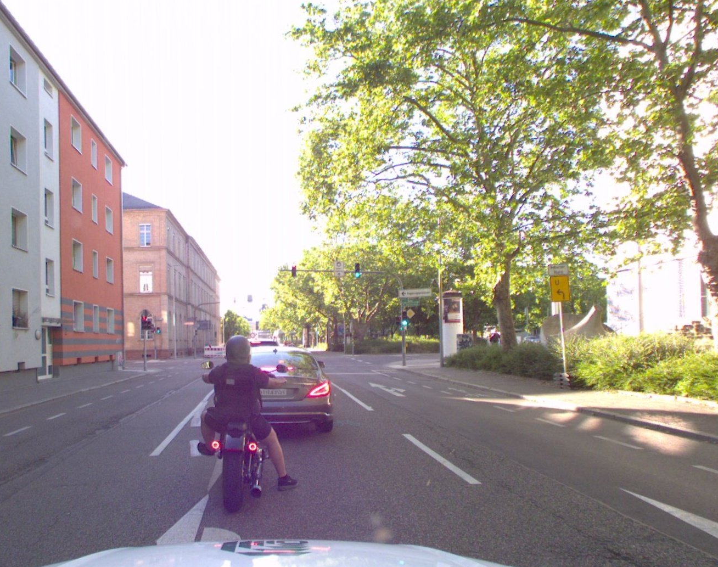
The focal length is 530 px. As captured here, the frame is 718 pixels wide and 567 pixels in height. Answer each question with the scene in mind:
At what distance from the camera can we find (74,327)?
73.0 ft

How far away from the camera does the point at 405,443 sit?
785 cm

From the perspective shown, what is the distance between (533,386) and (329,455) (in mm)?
11533

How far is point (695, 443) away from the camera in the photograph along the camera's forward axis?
28.8ft

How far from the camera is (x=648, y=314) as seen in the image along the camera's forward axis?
28355mm

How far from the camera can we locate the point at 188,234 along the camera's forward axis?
57.6 m

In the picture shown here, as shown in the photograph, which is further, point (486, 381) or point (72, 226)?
point (72, 226)

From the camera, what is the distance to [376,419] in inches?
405

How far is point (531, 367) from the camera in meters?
18.9

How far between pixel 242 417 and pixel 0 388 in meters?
14.9

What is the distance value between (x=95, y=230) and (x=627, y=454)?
81.1 feet

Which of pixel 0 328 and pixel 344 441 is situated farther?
pixel 0 328

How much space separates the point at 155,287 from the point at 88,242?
2285 cm

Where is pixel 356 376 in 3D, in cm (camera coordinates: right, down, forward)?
(-27, 382, 2205)

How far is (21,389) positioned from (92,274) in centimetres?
1000

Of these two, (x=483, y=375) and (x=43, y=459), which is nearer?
(x=43, y=459)

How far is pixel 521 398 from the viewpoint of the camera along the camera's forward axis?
48.2 feet

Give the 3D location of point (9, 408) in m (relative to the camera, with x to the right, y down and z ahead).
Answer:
(-8.65, 2.99, 11.57)

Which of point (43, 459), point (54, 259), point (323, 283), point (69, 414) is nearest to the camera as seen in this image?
point (43, 459)

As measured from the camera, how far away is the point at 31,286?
17.5 meters

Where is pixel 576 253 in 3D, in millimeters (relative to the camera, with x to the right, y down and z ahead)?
(7946, -994, 22576)

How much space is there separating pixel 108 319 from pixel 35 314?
931 centimetres

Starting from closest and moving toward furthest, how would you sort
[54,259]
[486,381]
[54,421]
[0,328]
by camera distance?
[54,421], [0,328], [486,381], [54,259]
